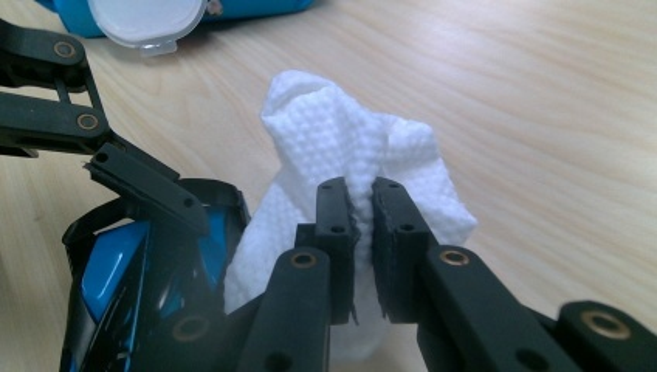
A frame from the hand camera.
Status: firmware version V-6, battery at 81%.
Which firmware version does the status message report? The firmware version is V-6.
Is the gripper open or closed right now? Nearly closed, pinching something.
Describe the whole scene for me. A black gripper holds a crumpled, textured white sheet over a light wood-grain surface. To the left is a black and blue object, with part of another black jointed mechanism over it. At the top is a blue item with a whitish translucent lid-like piece.
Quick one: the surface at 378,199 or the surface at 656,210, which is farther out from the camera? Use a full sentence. Of the surface at 656,210 and the surface at 378,199, the more distant from the viewpoint is the surface at 656,210.
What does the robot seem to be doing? Possibly wiping the table or pulling out a wipe.
